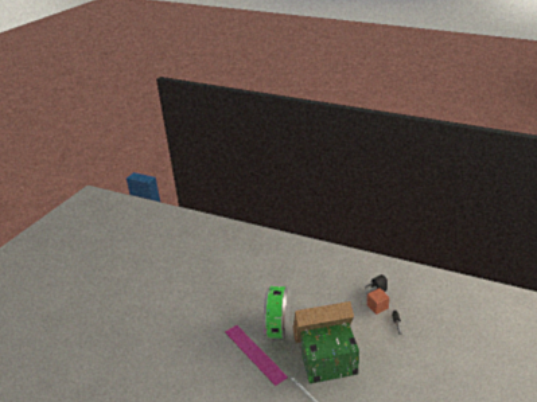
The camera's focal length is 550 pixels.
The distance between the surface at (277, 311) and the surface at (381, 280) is 216 mm.
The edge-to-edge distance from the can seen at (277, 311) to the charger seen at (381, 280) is 140 mm.
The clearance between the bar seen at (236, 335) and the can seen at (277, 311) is 20 mm.
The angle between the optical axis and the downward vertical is 56 deg.
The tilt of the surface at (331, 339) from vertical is 90 deg.
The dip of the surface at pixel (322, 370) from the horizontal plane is 90 deg.
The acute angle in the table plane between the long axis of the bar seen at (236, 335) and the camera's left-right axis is 54 deg.
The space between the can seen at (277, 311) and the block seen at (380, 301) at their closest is 137 mm.
